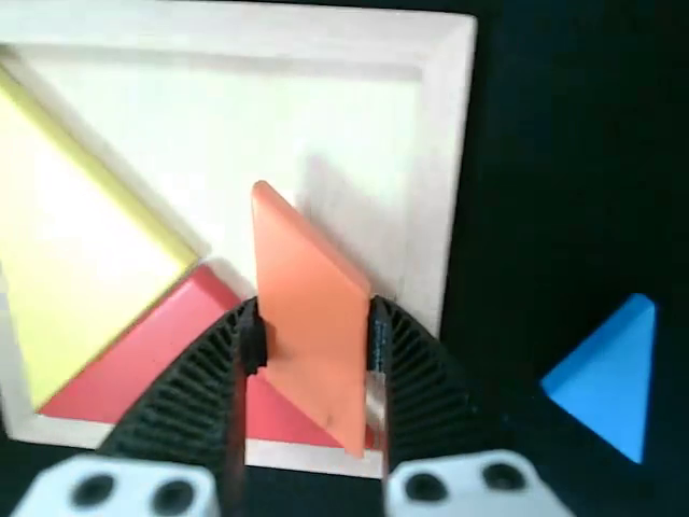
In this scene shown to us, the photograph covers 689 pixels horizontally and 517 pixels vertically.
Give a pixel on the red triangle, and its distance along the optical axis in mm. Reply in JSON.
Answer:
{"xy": [150, 366], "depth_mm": 146}

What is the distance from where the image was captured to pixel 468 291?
13.4 centimetres

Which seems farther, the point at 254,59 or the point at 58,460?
the point at 58,460

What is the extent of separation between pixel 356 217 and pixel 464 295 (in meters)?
0.037

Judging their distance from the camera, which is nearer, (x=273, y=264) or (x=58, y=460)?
(x=273, y=264)

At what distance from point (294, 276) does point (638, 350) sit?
91 mm

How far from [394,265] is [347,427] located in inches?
1.96

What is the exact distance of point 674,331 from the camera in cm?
13.1

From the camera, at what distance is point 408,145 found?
0.390ft

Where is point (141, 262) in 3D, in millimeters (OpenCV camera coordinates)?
(-54, 3, 133)

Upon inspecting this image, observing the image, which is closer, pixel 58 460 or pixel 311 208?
pixel 311 208

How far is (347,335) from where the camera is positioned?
0.124 meters

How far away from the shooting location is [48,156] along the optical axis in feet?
0.412

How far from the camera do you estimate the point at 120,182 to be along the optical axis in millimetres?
132

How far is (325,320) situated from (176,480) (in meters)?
0.055

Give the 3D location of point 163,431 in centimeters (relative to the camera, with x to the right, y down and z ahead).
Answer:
(-3.1, 3.2, 8.8)

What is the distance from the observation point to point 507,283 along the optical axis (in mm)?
130

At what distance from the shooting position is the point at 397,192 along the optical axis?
12.4cm

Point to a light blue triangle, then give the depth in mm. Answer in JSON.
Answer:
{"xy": [609, 371], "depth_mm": 129}

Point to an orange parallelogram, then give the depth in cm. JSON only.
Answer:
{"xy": [313, 313], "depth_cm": 12.3}
